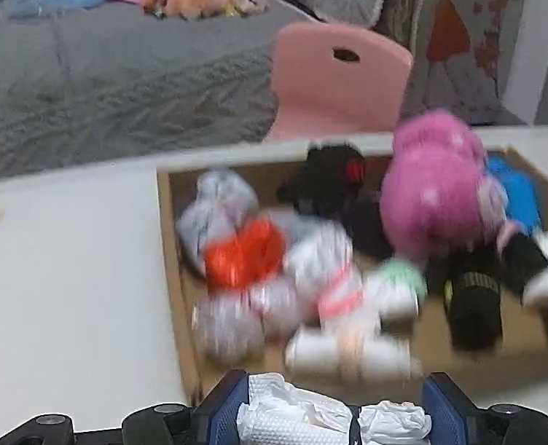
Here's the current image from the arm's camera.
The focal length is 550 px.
From where the picture was taken, the grey sofa @ (x=52, y=72) is about 101.1 centimeters away.
The black roll @ (x=474, y=301) lies at roughly 32.5 centimeters from the camera.
The straight-line distance between the black roll @ (x=474, y=301) and the grey sofa @ (x=52, y=72) is 96.5 centimeters.
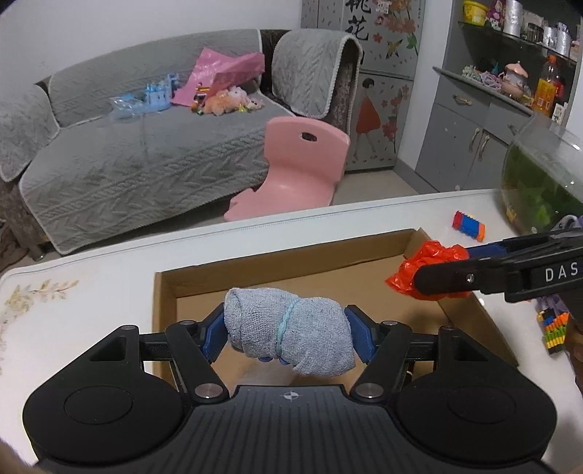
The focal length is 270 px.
From where the picture was taken, the cardboard box @ (x=460, y=313) is about 26.5 centimeters away.
Point (x=343, y=300) lies at roughly 29.8 centimeters from the camera.
The straight-line distance between point (x=254, y=305) and the cardboard box @ (x=460, y=313) is 26.1 centimeters.
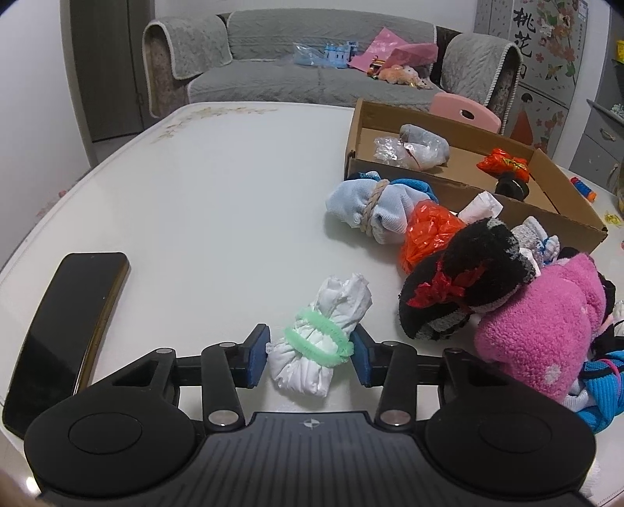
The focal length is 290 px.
From where the picture was taken, the table @ (x=215, y=195) is about 27.0 centimeters away.
Point (x=218, y=122) lies at roughly 41.8 centimeters from the camera.
The straight-line distance between the table @ (x=215, y=195) and point (x=357, y=223) is 14.5 centimeters.
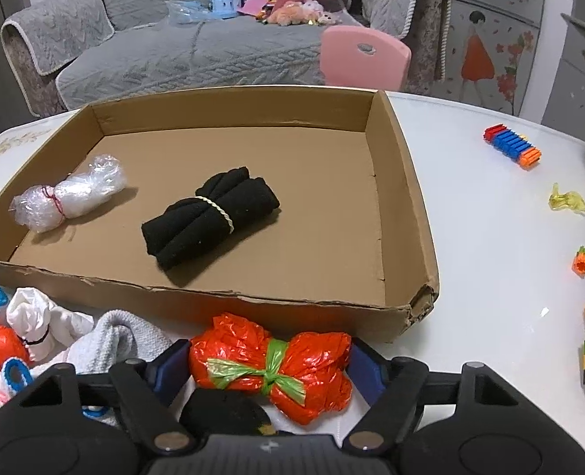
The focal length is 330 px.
From where the picture was taken, point (x=32, y=123) is about 42.9 centimeters away.
The black sock roll @ (x=209, y=218) lies at roughly 19.0 centimeters from the camera.
The straight-line distance between the cardboard box @ (x=200, y=304) and point (x=92, y=284) is 6.0 centimeters.
